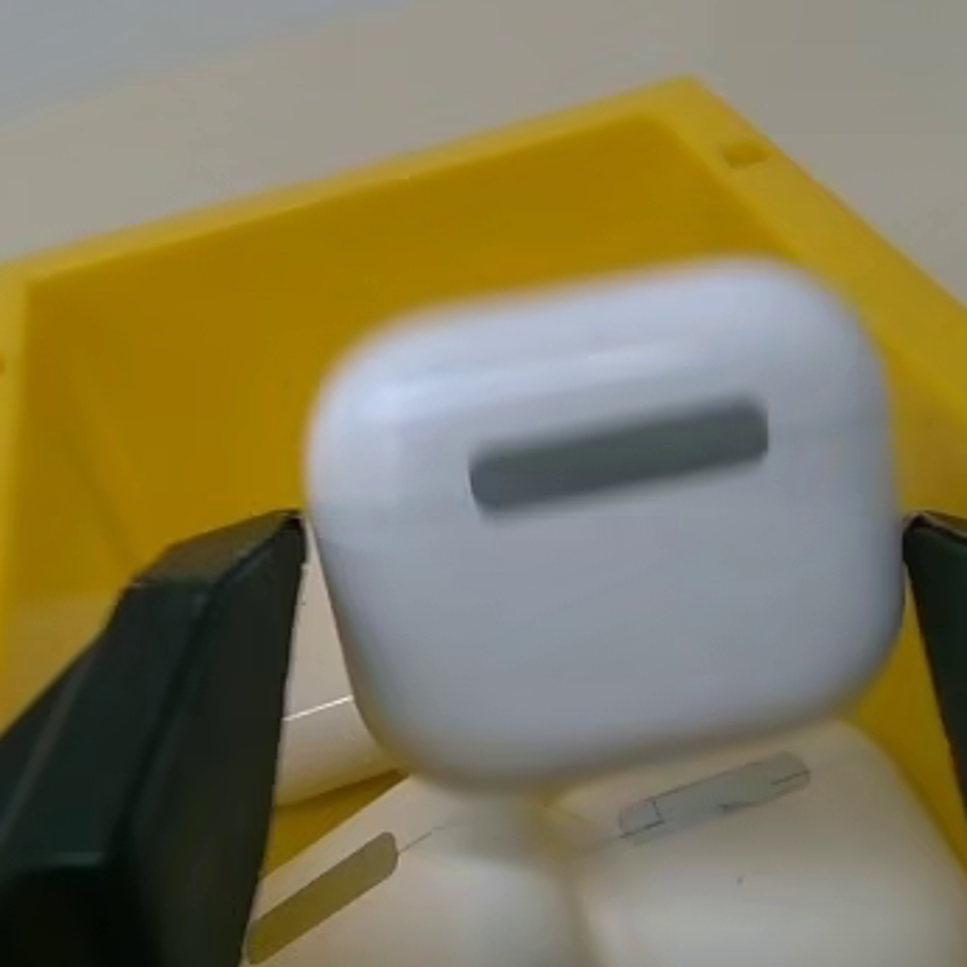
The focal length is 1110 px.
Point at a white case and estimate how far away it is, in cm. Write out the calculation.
Position in the image: (601, 505)
Endpoints: (330, 577), (889, 473)
Size in the image = sqrt((889 - 330)^2 + (577 - 473)^2) = 569 px
Real size ≈ 4.8 cm
Distance = focal length * real size / size in the image = 1110 * 4.8 / 569 = 9.4 cm
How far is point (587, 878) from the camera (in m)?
0.140
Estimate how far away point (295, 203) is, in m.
0.162
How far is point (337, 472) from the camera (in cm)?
9.1
